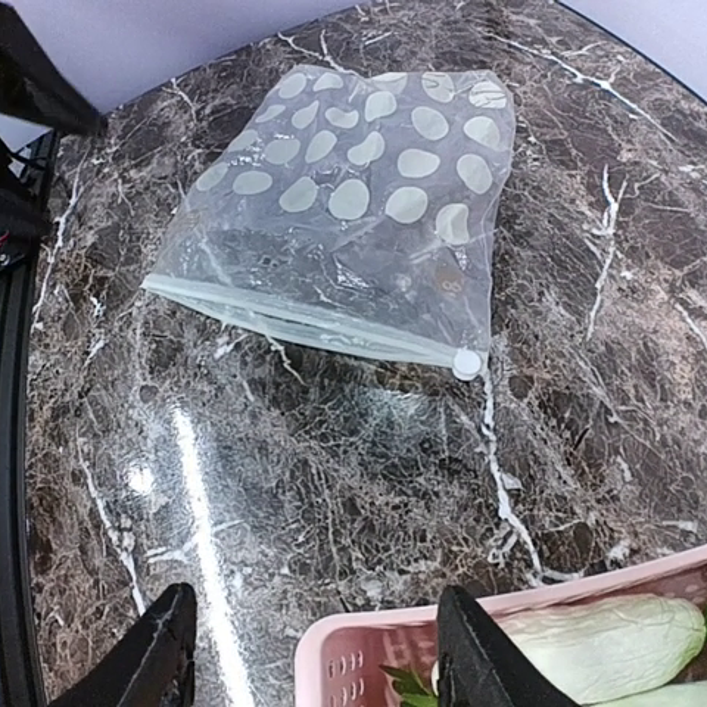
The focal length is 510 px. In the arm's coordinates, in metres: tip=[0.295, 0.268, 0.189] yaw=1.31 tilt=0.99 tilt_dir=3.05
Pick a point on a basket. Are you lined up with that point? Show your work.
Basket: at (343, 648)
Where the gripper would land if lowered straight down: (380, 614)
Offset right in the image ≈ -0.018 m
Offset up in the image ≈ -0.014 m
Image right, in the arm's axes = (cos(yaw), sin(yaw)) = (cos(1.31), sin(1.31)) = (0.258, 0.966)
Image up, in the arm's axes = (-sin(yaw), cos(yaw)) = (-0.966, 0.258)
Move = offset right · image right + offset up · image up = -0.018 · (0.258, 0.966) + (-0.014) · (-0.966, 0.258) = (0.009, -0.021) m
Target = tip + move = (0.295, 0.268) + (0.009, -0.021) = (0.304, 0.247) m
Distance to move = √(0.009² + (-0.021)²) = 0.023 m
Lined up (within 0.02 m)? 0.023 ≥ 0.02, so no
